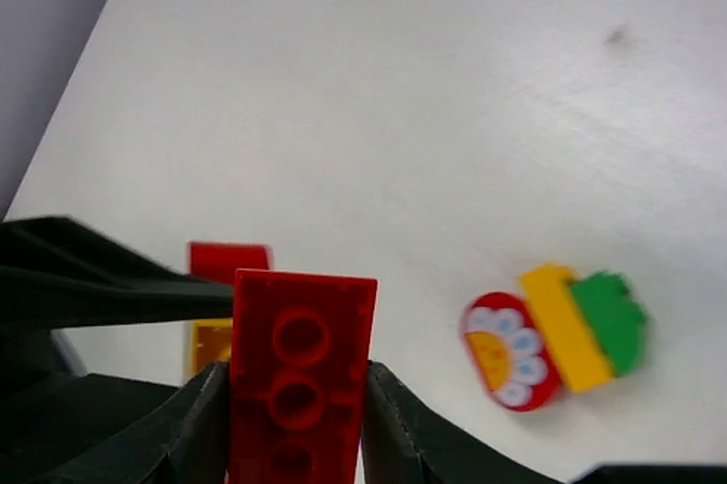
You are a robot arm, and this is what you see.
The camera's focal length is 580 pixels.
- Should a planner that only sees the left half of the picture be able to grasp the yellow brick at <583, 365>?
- No.
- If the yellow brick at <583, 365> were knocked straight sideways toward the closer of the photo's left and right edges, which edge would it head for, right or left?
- Right.
